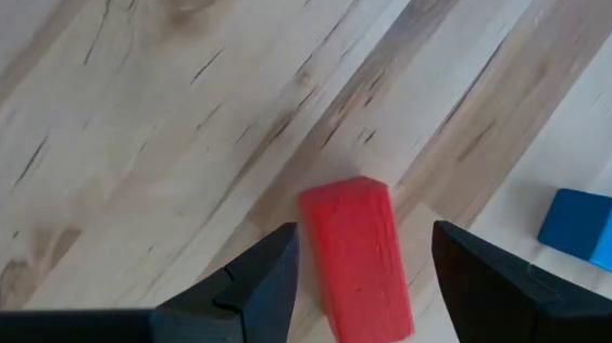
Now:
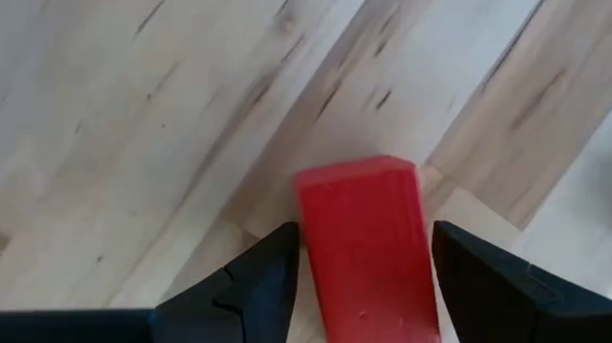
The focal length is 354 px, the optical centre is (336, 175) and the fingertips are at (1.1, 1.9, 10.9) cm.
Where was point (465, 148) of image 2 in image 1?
[425, 174]
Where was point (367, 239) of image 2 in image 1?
[359, 238]
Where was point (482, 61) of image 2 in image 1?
[439, 112]
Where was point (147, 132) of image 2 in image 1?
[194, 154]
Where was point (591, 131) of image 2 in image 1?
[512, 165]
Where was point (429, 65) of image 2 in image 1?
[403, 114]
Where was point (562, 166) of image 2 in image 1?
[492, 189]
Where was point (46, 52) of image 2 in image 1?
[125, 89]
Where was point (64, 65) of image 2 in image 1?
[137, 99]
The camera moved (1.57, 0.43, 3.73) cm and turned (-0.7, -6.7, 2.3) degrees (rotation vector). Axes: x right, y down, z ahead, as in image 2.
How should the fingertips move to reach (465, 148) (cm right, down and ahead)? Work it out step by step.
In image 1: (425, 174)
Lens distortion: small
Without the rotation = (425, 174) rotated by (0.7, 6.7, -2.3) degrees = (470, 165)
Shift in y = 165 - 148 = 17 px
Pixels from centre = 165 - 175 = -10 px
Depth = (focal length * move down - pixels from centre * move ahead) / shift = (354 * 0.43 - (-10) * 3.73) / 17 = (152.22 - (-37.3)) / 17 = 189.52 / 17 = 11.1 cm
Right of the camera = (x - centre x) * depth / focal length = (465 - 336) * 11.1 / 354 = 4.0 cm
Down from the camera = (y - centre y) * depth / focal length = (148 - 175) * 11.1 / 354 = -0.8 cm
From the fingertips = (right, down, depth) - fingertips = (4.0, -0.8, 11.1) - (1.1, 1.9, 10.9) = (2.9, -2.7, 0.2) cm
Between the fingers? no
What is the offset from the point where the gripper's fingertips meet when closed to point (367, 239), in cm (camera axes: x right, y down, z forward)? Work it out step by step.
In image 1: (359, 238)
Lens distortion: small
Without the rotation = (359, 238) rotated by (0.7, 6.7, -2.3) degrees = (403, 233)
Shift in x = 403 - 367 = 36 px
Pixels from centre = 403 - 336 = 67 px
Depth = (focal length * move right - pixels from centre * move ahead) / shift = (354 * 1.57 - 67 * 3.73) / 36 = (555.78 - 249.91) / 36 = 305.87 / 36 = 8.5 cm
Right of the camera = (x - centre x) * depth / focal length = (367 - 336) * 8.5 / 354 = 0.7 cm
Down from the camera = (y - centre y) * depth / focal length = (239 - 175) * 8.5 / 354 = 1.5 cm
From the fingertips = (right, down, depth) - fingertips = (0.7, 1.5, 8.5) - (1.1, 1.9, 10.9) = (-0.4, -0.4, -2.4) cm
Between the fingers? maybe
